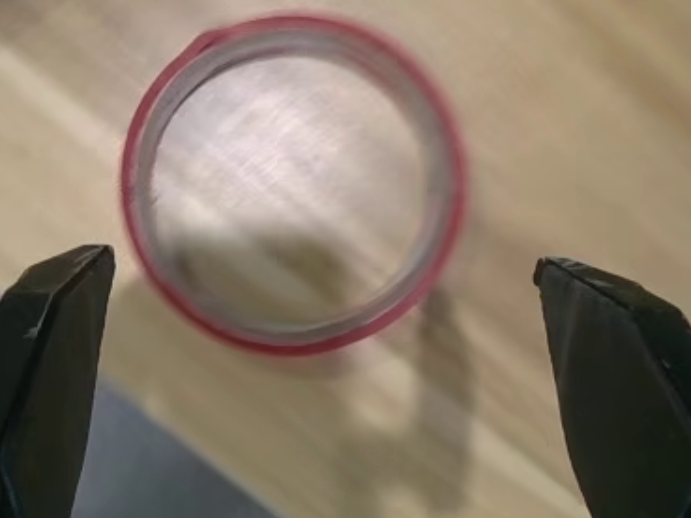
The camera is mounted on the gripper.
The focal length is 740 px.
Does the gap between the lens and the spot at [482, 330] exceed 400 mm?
no
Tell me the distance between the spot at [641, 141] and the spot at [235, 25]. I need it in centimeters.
approx. 11.3 cm
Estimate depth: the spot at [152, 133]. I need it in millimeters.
approx. 193 mm
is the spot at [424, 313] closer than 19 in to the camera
yes
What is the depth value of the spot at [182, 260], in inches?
approx. 7.7 in
